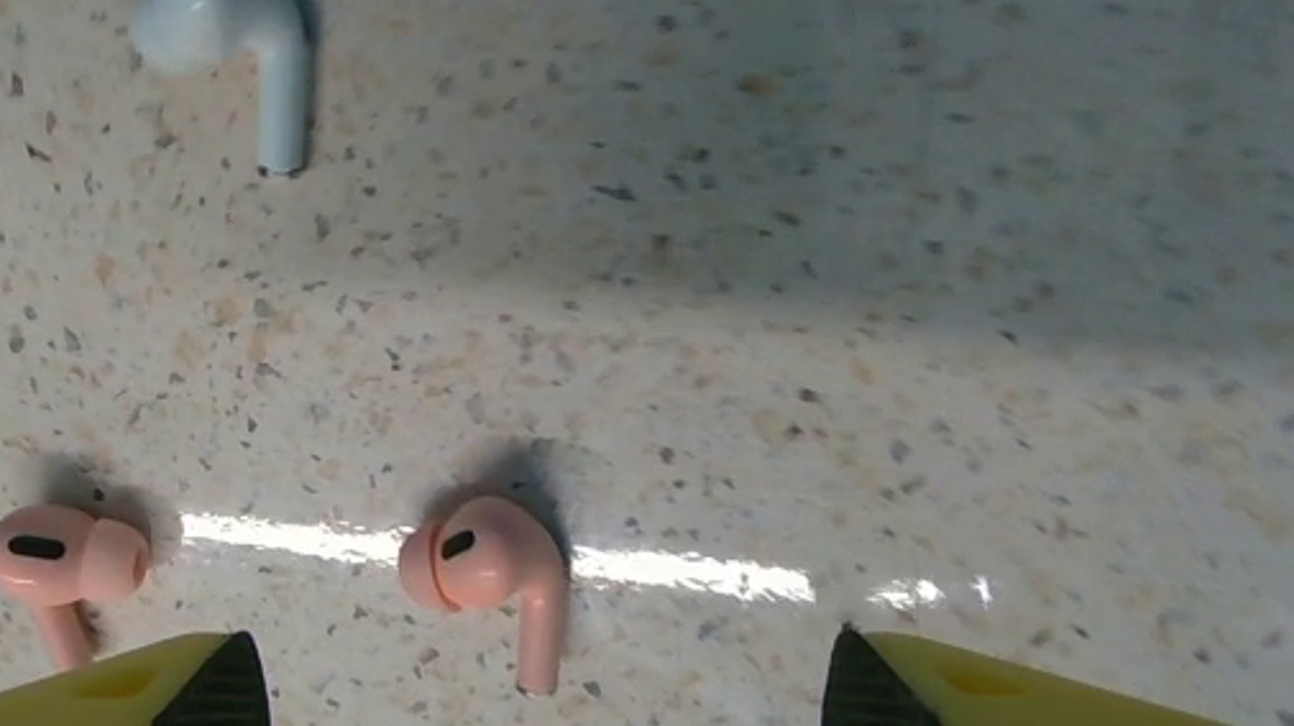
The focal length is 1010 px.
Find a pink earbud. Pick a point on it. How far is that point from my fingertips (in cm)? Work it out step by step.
Where the fingertips would meet: pixel (542, 683), depth ≈ 9.3 cm
Pink earbud: pixel (482, 556), depth ≈ 13.4 cm
Forward = object depth - fingertip depth = 13.4 - 9.3 = 4.1 cm
Right of the fingertips ≈ -0.8 cm
Down from the fingertips ≈ -0.2 cm
Total distance = √(forward² + right² + down²) = √(4.1² + (-0.8)² + (-0.2)²) = 4.2 cm
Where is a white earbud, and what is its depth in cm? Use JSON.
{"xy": [221, 1], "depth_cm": 12.3}
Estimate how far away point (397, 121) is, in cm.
13.7
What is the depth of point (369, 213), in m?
0.141
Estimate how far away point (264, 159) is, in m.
0.138
